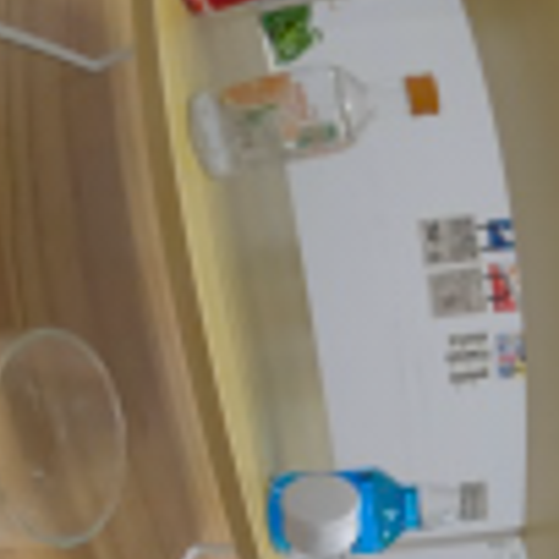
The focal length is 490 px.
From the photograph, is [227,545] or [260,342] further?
[227,545]

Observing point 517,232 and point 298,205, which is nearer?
point 517,232

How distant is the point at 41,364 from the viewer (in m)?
0.144

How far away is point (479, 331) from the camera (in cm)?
188.5

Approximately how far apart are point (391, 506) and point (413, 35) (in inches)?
82.70

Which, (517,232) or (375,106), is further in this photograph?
(517,232)

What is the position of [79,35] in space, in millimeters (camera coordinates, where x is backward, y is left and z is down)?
(-368, 182, -233)

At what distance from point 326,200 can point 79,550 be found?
1.831 meters

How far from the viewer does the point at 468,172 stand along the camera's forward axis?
1.849m

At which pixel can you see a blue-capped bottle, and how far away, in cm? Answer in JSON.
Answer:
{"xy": [375, 512], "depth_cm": 18.3}

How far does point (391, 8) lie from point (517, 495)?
228.5 cm

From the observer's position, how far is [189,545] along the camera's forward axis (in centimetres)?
41.5

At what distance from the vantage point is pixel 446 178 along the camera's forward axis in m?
1.871

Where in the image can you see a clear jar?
(282,112)

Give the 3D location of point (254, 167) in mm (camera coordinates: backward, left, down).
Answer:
(-196, 10, -47)

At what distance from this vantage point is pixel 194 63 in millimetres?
199

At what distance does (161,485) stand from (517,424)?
76.41 inches

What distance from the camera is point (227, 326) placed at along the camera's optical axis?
0.193 metres

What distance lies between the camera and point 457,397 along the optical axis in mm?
1932
